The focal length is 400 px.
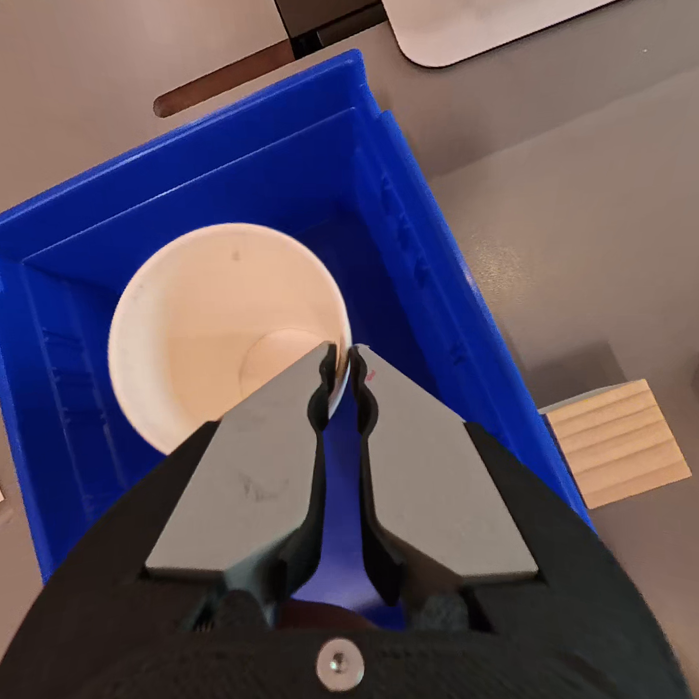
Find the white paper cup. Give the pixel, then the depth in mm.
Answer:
(222, 319), 171 mm

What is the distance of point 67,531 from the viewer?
0.177 metres

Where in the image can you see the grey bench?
(592,195)

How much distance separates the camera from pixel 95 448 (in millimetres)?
213

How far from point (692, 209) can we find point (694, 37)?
0.122 metres

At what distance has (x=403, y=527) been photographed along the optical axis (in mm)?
68

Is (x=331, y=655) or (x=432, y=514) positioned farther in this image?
(x=432, y=514)

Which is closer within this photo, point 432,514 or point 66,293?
point 432,514

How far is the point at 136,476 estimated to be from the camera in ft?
0.755

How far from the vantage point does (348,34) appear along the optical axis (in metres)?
0.331

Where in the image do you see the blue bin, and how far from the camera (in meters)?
(186, 174), 0.219 meters

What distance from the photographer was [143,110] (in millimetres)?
333

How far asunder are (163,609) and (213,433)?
1.55 inches

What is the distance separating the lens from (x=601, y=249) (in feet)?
0.884

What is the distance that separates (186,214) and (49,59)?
24.7cm

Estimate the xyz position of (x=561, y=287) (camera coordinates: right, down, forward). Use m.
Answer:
(0.137, -0.037, 0.267)

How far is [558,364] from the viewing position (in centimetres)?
25.7

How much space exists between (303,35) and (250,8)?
5.1 centimetres

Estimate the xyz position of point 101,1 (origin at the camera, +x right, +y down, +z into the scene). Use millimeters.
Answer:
(-206, -283, 360)

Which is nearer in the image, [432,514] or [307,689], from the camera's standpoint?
[307,689]
